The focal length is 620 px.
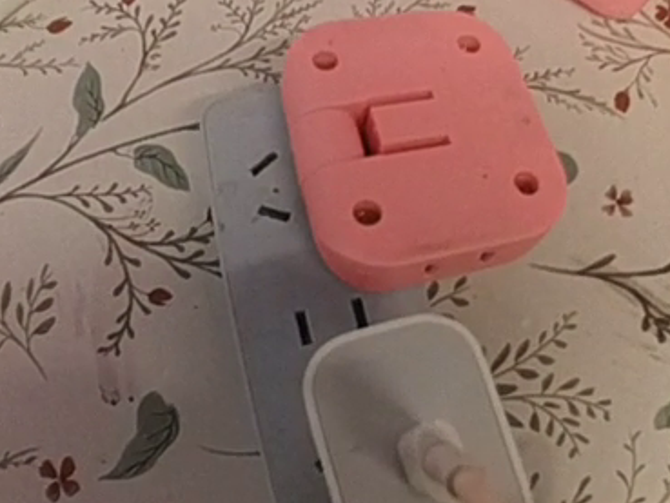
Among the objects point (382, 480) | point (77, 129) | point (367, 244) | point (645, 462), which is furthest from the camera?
point (77, 129)

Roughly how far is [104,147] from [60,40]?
0.053 m

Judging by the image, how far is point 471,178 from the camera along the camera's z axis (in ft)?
0.420

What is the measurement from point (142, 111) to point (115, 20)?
0.044 metres

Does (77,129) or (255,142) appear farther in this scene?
(77,129)

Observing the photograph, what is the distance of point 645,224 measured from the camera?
168 millimetres

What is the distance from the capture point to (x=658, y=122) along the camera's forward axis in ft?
0.591

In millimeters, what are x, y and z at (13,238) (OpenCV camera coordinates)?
(-100, -4, 175)

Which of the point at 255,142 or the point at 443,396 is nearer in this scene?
the point at 443,396

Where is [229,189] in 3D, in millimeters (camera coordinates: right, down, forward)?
(-25, -15, 147)

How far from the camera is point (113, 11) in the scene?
204 millimetres

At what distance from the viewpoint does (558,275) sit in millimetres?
164

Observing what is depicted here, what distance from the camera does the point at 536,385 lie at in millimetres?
154

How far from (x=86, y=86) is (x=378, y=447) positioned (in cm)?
16.4

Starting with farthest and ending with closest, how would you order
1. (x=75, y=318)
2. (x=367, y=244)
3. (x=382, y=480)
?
(x=75, y=318)
(x=367, y=244)
(x=382, y=480)

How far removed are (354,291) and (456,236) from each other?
0.086ft

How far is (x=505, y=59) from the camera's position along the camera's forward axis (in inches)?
5.55

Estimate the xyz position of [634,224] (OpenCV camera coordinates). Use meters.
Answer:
(0.088, -0.008, 0.168)

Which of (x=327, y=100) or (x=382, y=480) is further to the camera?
(x=327, y=100)

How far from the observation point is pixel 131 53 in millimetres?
196

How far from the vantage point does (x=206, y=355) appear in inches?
6.33

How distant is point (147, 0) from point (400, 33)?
111 mm

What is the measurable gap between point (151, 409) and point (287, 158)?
74 millimetres
